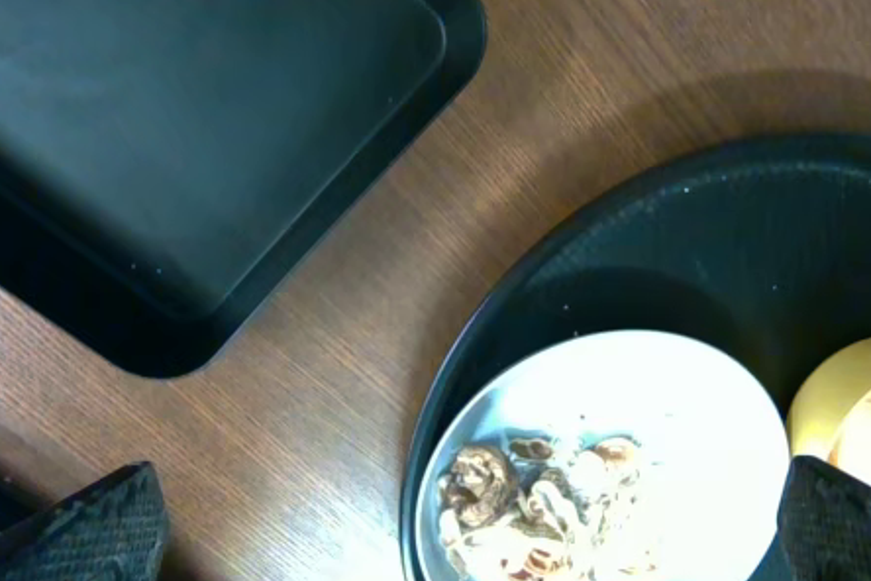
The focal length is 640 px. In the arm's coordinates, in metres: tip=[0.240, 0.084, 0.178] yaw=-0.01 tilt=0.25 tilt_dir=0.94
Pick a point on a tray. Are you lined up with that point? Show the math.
Tray: at (793, 246)
Where the gripper would land: (411, 239)
Error right in the image: about 0.181 m
Error up in the image: about -0.007 m
Image right, in the arm's axes = (cos(yaw), sin(yaw)) = (cos(-0.01), sin(-0.01)) = (1.000, -0.010)
Image up, in the arm's axes = (-sin(yaw), cos(yaw)) = (0.010, 1.000)
Move = error right * image right + error up * image up = 0.181 * (1.000, -0.010) + (-0.007) * (0.010, 1.000) = (0.181, -0.009) m
Target = tip + move = (0.240, 0.084) + (0.181, -0.009) = (0.421, 0.075) m
Distance to move = sqrt(0.181^2 + (-0.009)^2) = 0.181 m
Lined up (within 0.02 m)? 0.181 >= 0.02, so no
